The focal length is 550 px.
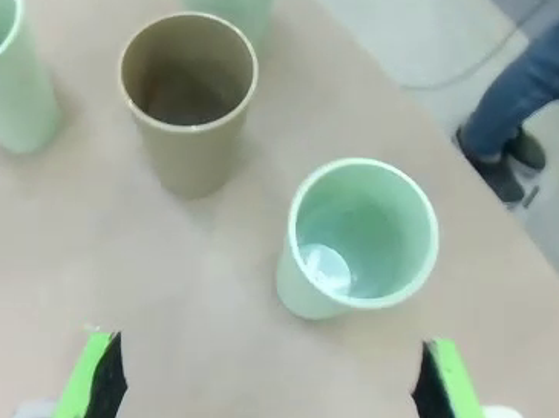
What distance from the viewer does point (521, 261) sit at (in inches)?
19.04

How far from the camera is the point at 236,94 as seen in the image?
15.06 inches

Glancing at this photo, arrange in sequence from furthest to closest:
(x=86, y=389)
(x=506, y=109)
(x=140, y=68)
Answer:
(x=506, y=109), (x=140, y=68), (x=86, y=389)

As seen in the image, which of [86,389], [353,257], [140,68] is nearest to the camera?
[86,389]

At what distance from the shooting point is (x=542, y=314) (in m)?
0.470

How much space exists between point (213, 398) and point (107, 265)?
0.140 meters

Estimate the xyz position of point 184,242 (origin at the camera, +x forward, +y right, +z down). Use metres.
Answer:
(0.454, -0.079, 0.029)

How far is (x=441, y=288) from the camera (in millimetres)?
468

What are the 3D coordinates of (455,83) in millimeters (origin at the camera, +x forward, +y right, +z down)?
(1584, 541, -375)

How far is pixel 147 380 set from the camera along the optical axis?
0.418 m

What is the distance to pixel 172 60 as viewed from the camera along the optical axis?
0.374 meters

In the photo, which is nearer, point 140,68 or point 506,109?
point 140,68

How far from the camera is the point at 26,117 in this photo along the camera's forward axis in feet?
1.304

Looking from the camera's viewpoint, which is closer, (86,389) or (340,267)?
(86,389)

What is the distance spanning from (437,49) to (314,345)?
1392mm

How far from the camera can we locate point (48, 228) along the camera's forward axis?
0.443 metres

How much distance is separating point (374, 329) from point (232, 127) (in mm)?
221

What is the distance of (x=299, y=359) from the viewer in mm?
438

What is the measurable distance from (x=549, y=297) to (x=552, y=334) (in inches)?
1.38

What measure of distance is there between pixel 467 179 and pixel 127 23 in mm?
364

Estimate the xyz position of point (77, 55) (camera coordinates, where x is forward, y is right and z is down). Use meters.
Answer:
(0.491, -0.195, -0.148)

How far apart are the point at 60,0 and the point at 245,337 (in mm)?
383

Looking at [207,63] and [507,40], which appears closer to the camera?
[207,63]
